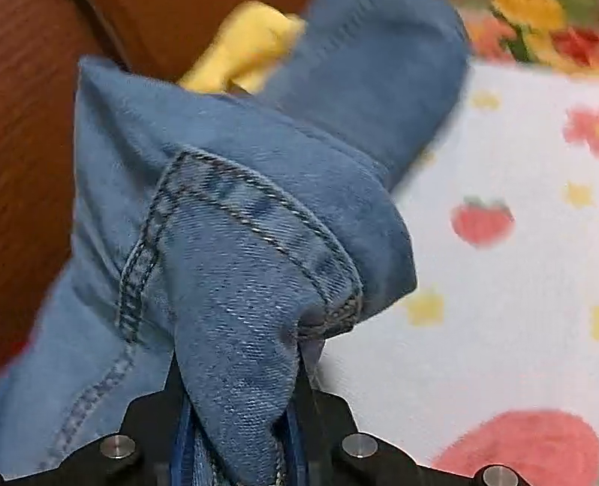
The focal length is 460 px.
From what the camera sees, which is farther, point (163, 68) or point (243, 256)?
point (163, 68)

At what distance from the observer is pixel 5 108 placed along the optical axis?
522 millimetres

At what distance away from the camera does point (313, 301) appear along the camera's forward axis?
102 millimetres

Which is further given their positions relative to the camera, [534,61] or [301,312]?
[534,61]

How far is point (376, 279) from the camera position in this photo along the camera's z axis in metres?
0.110

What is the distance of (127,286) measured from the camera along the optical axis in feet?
0.401

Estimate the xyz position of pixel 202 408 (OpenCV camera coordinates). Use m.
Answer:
(-0.019, 0.033, 0.089)

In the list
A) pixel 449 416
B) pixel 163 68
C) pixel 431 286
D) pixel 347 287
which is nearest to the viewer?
pixel 347 287

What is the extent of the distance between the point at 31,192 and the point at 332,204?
1.990 ft

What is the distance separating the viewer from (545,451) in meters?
0.158

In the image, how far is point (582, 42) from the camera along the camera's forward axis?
0.770 m

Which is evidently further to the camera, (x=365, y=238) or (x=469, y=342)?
(x=469, y=342)

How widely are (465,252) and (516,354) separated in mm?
65

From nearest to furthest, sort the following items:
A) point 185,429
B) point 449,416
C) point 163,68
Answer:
point 185,429 → point 449,416 → point 163,68

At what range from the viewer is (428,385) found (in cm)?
19.7

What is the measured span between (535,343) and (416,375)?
0.057 m

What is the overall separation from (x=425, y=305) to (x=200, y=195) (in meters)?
0.150

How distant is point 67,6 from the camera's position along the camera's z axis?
0.553m

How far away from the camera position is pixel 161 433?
3.23 inches

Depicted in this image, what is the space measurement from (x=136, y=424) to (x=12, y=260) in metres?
0.615

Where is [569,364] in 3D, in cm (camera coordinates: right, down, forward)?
(11.8, 5.0, 17.8)

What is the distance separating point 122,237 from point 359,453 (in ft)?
0.270

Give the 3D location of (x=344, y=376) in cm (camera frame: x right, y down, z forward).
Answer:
(2.2, 6.1, 21.3)
